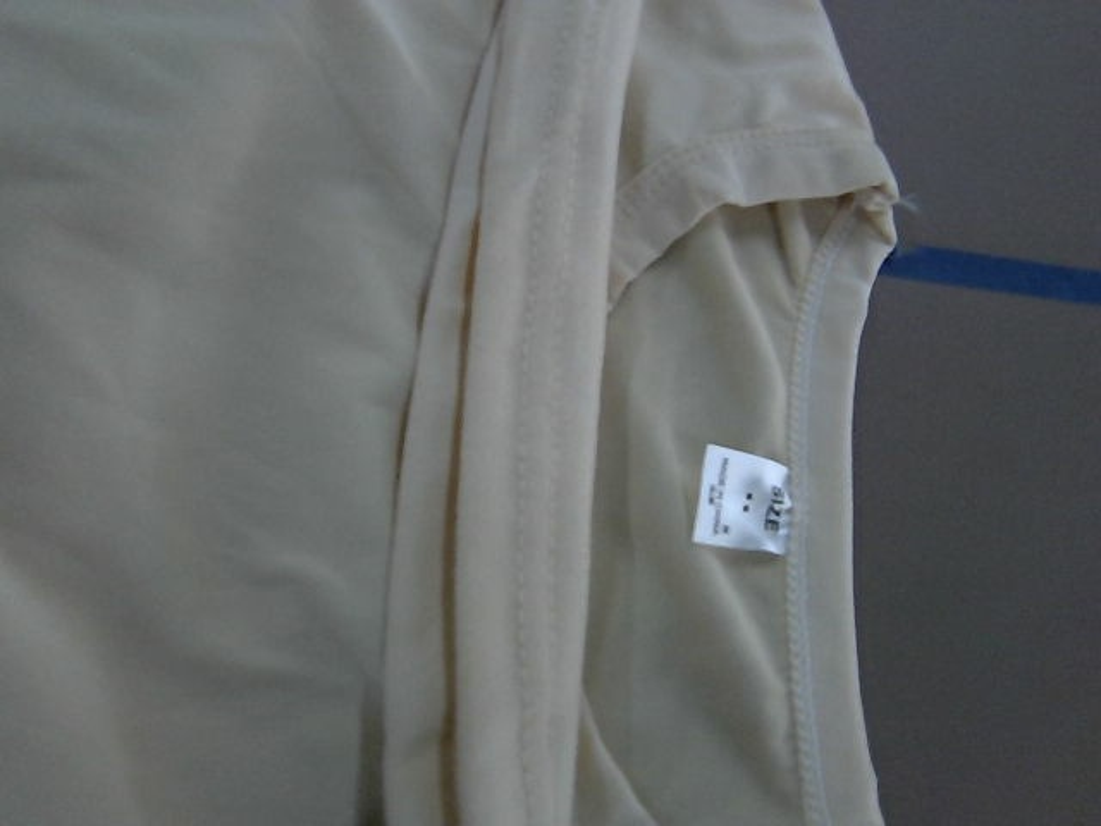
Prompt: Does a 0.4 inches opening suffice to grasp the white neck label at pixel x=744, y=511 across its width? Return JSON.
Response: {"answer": false}

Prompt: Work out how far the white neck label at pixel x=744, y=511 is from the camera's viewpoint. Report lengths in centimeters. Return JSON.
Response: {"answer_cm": 17.1}

